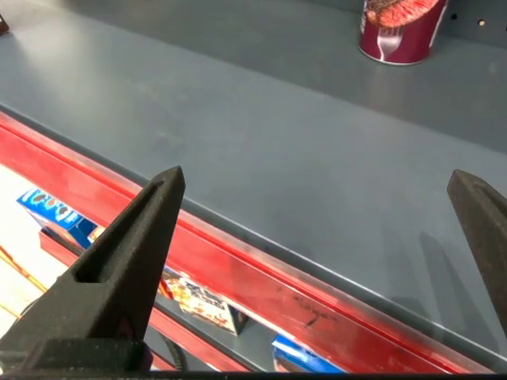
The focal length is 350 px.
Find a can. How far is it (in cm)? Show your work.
Pixel: (399, 21)
Opposite edges: (360, 32), (435, 32)
Span in pixels = 435 − 360 = 75 px
Real span ≈ 7.2 cm
Distance from the camera = focal length × real span ÷ span in pixels = 350 × 7.2 ÷ 75 = 33.6 cm
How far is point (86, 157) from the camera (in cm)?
26.6
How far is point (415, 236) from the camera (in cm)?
20.6
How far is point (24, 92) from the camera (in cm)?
30.9
